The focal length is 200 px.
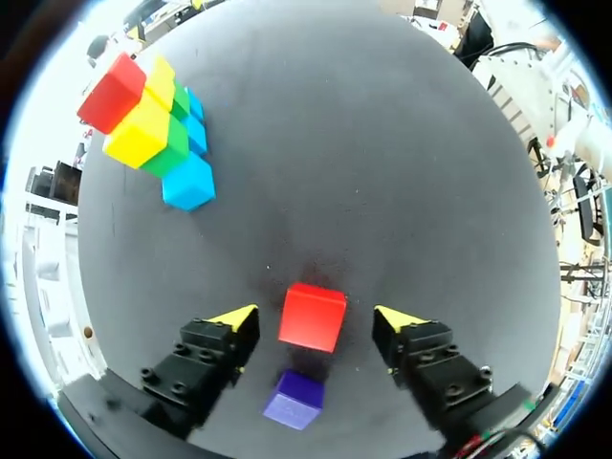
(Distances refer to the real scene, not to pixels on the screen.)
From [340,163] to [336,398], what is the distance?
17.8cm

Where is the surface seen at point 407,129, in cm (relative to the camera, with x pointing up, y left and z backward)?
(8.5, -7.5, -13.5)

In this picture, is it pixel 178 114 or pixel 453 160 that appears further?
pixel 453 160

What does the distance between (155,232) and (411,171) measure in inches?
8.74

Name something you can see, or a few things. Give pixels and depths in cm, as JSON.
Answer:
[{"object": "loose red cube", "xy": [312, 316], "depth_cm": 9.8}]

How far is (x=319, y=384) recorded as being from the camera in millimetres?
115

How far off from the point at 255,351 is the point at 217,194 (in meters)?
0.122

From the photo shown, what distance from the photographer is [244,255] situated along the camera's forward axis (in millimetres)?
133

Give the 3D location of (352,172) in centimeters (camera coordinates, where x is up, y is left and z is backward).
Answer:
(4.3, -2.6, -13.4)

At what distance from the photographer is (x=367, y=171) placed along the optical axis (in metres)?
0.134

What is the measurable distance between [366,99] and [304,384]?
0.225 meters

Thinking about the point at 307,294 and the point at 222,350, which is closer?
the point at 222,350

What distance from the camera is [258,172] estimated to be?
13.9cm

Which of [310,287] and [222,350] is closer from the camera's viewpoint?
[222,350]

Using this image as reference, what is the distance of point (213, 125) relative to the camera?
14.9 cm

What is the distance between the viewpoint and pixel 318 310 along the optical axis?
9.8 cm

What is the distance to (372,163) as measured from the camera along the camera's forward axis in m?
0.134

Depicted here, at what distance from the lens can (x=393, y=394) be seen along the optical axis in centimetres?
11.3
